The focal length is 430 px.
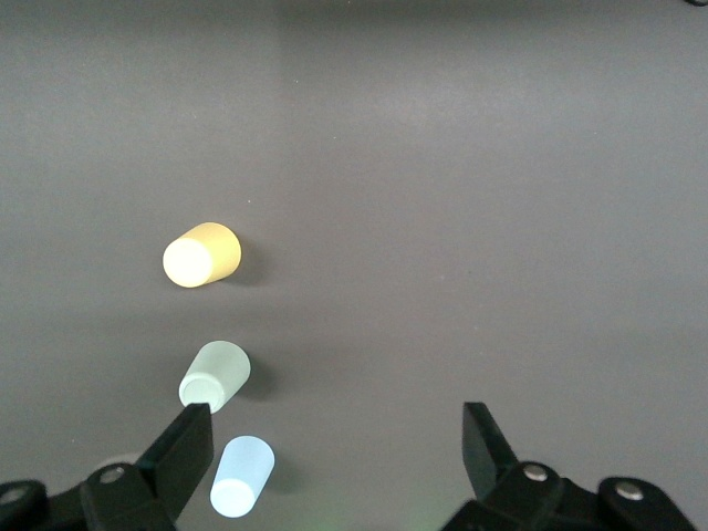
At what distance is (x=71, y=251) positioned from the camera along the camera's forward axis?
56.7 centimetres

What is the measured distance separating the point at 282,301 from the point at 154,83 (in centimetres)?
31.6

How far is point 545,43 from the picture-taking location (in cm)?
51.2

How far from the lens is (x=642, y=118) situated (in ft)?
1.74

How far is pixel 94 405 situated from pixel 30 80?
44.0 centimetres

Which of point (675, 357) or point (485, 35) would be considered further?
point (675, 357)

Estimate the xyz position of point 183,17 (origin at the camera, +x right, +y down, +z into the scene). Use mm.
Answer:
(-208, -299, 506)

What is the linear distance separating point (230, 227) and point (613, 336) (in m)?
0.54

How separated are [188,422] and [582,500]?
11.3 cm

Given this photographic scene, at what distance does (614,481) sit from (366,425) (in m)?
0.55

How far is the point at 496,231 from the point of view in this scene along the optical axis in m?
0.56

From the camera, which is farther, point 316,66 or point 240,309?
point 240,309

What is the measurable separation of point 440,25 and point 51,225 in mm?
557

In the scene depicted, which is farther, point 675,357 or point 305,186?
point 675,357

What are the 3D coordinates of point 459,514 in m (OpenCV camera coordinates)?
(0.020, 0.049, 0.084)

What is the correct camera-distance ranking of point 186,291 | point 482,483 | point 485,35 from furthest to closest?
point 186,291, point 485,35, point 482,483

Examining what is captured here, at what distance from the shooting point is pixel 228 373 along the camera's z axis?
0.54 m

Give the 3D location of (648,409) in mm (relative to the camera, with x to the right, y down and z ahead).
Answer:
(423, 207, 614)

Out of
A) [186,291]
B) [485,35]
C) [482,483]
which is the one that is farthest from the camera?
[186,291]

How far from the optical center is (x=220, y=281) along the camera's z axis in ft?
1.89

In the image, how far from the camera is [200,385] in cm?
51.1

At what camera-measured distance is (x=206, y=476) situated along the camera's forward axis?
63.9 centimetres

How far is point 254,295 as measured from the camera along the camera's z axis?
0.58m
